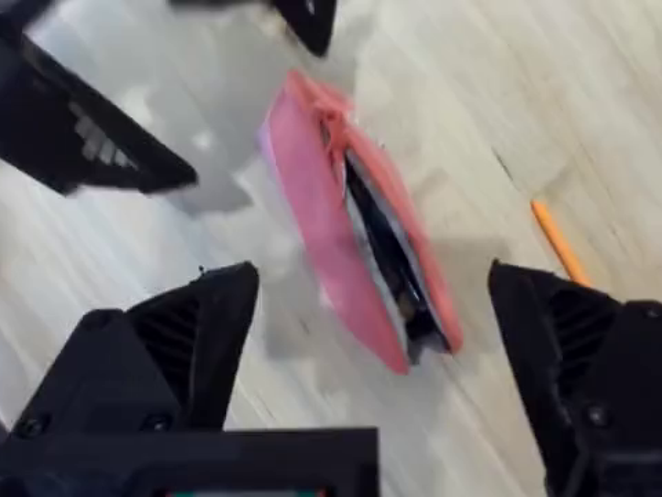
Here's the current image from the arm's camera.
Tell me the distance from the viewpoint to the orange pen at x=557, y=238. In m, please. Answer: About 0.40m.
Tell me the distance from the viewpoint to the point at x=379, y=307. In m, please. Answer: About 0.35m.
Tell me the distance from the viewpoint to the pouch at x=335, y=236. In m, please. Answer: About 0.35m.
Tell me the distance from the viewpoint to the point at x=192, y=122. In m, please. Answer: About 0.41m.
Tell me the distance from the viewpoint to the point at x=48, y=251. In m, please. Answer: About 0.42m.
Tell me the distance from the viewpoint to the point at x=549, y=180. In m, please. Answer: About 0.41m.
